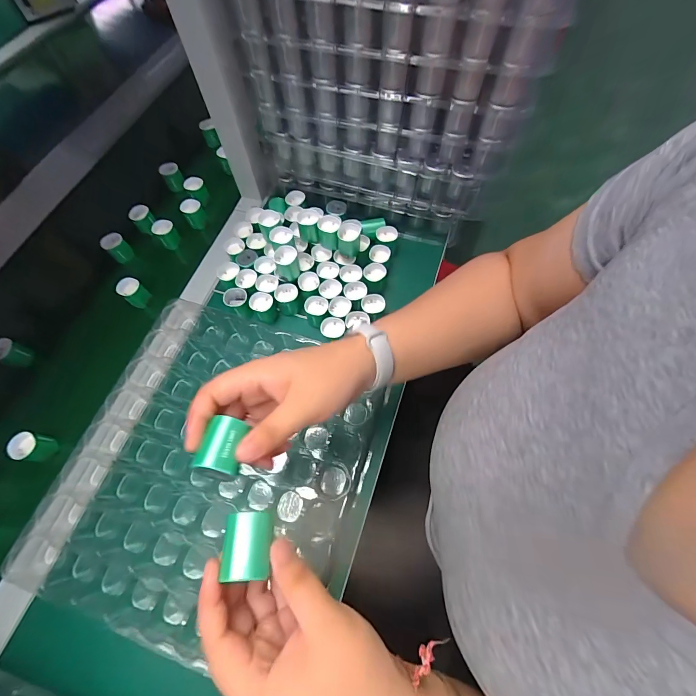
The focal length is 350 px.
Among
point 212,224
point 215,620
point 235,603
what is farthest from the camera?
point 212,224

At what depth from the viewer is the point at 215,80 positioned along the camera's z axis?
1.360 feet

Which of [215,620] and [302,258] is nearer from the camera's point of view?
[215,620]

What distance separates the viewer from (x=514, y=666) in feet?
0.599

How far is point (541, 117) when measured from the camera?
0.364 meters

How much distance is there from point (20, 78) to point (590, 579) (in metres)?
1.795

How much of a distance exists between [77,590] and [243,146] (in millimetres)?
559

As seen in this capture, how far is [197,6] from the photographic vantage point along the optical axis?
0.346 m

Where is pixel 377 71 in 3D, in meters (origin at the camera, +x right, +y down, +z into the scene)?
(0.031, -0.290, 0.365)

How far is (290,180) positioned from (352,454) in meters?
0.418

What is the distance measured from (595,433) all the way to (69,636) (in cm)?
53.4

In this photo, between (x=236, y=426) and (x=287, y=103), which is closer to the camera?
(x=236, y=426)

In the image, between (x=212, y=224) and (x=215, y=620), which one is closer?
(x=215, y=620)

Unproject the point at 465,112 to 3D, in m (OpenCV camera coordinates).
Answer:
(0.126, -0.252, 0.374)

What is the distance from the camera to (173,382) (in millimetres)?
443

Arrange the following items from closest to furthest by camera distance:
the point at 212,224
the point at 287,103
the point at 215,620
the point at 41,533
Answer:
the point at 215,620 → the point at 41,533 → the point at 287,103 → the point at 212,224

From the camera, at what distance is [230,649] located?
19.2cm

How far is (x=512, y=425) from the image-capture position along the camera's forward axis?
0.218m

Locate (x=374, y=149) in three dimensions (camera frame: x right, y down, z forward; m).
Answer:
(0.035, -0.261, 0.459)

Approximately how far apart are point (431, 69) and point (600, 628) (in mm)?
446

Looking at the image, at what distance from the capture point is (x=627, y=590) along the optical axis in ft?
0.513

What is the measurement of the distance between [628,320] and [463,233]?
36.8 cm

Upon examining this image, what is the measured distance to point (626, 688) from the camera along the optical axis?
0.150m
